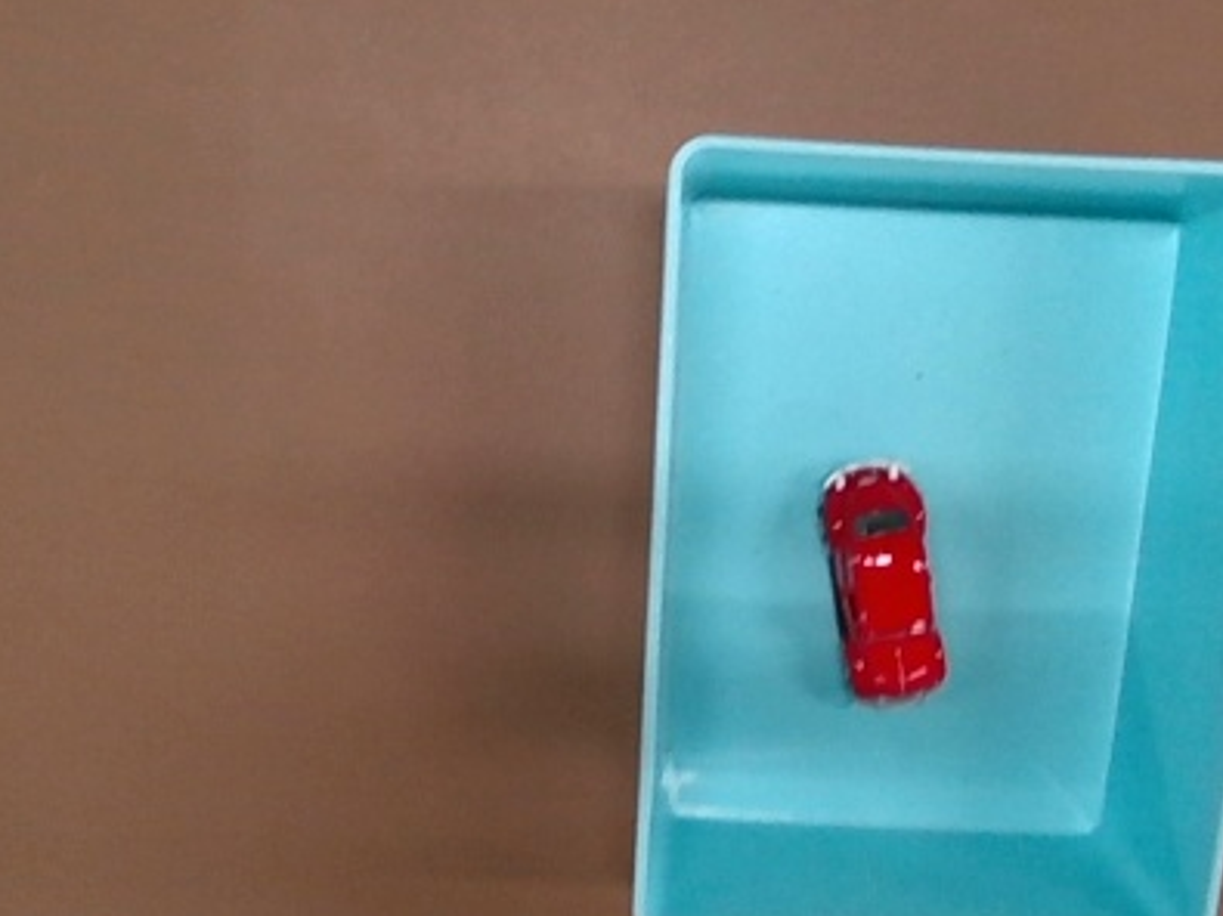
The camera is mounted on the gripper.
**Question:** What's the depth of the blue box in this frame?
A. 0.490 m
B. 0.158 m
C. 0.864 m
D. 0.278 m
**Answer:** A

**Question:** Verify: width of the red beetle toy > 0.093 m?
A. No
B. Yes
**Answer:** A

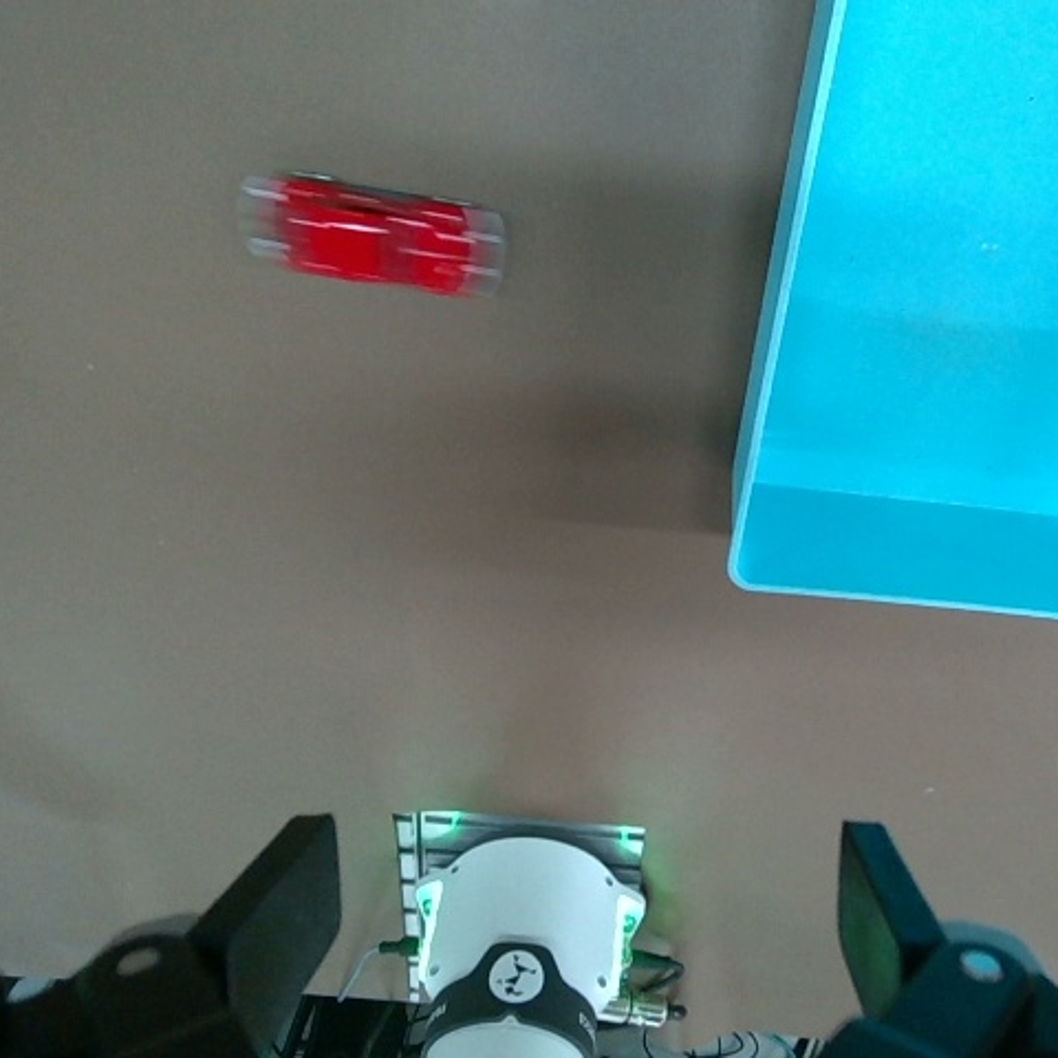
**Question:** What's the depth of the red beetle toy in this frame?
A. 0.416 m
B. 0.881 m
**Answer:** A

